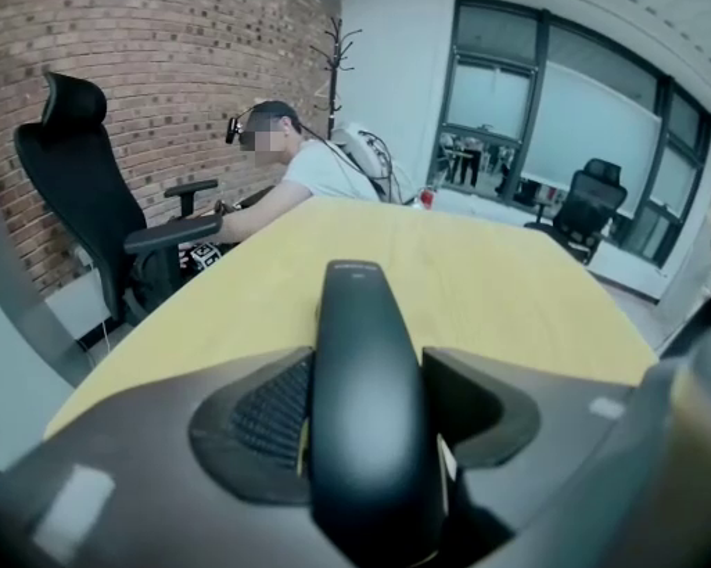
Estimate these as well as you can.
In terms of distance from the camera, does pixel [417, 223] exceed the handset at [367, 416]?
Yes.

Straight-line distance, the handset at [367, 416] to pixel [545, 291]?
27.6 cm.

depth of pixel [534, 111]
113.2 cm.

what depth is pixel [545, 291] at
21.8 cm.

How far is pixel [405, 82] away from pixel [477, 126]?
83.7 cm.

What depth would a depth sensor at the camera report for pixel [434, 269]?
24.6 cm.

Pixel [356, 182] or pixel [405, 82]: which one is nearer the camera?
Pixel [356, 182].

